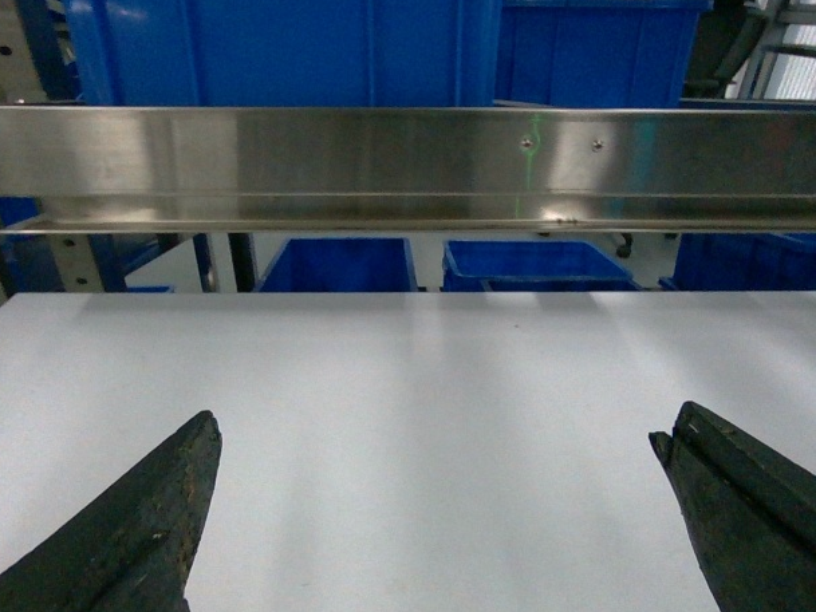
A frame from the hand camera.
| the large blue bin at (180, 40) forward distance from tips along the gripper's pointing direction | 14 inches |
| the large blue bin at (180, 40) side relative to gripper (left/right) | left |
